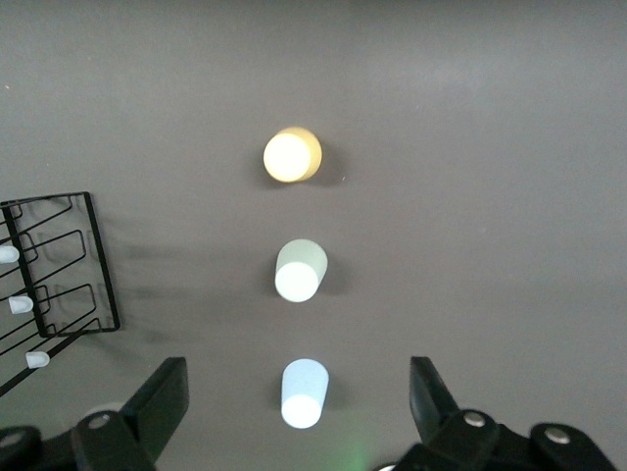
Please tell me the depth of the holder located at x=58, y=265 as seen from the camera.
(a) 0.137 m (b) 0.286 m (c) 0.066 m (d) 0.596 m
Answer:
d
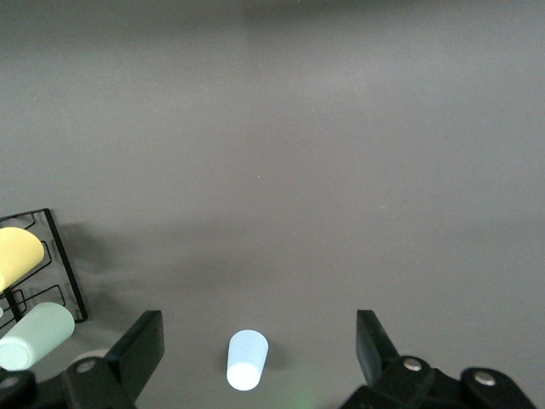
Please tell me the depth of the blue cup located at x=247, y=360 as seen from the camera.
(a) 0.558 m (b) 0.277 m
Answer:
a
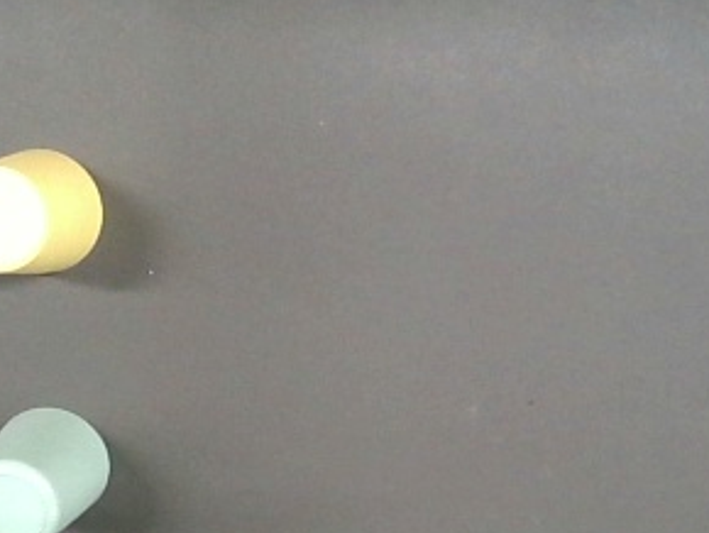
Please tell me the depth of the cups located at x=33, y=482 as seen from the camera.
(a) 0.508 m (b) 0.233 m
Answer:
a
